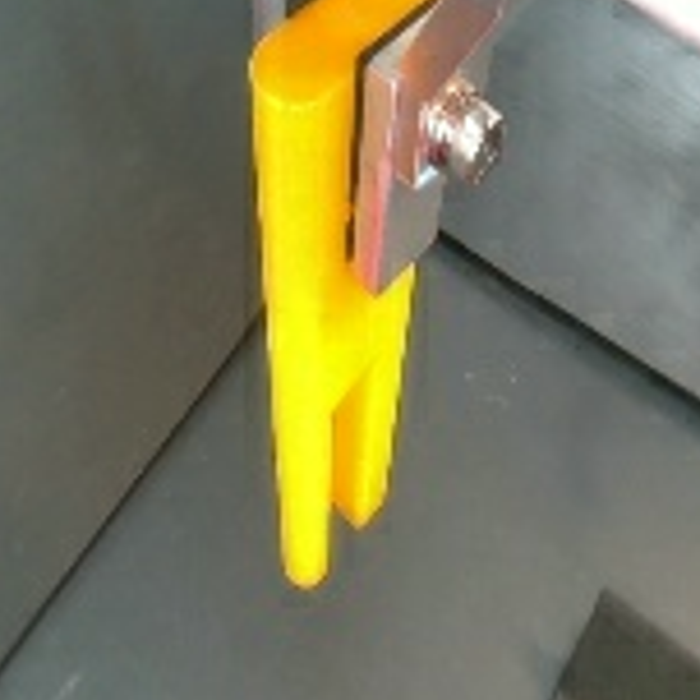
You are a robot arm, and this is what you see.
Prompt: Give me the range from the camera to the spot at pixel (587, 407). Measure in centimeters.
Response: The depth is 40.1 cm.

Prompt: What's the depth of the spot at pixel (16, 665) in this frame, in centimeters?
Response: Close to 32.0 cm.

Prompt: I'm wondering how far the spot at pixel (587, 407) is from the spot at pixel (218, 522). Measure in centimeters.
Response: Roughly 20.3 cm in a straight line.

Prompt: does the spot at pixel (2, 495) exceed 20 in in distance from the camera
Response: no

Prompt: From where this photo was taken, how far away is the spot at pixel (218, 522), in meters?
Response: I'd estimate 0.358 m.

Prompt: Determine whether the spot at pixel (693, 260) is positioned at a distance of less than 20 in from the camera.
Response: yes

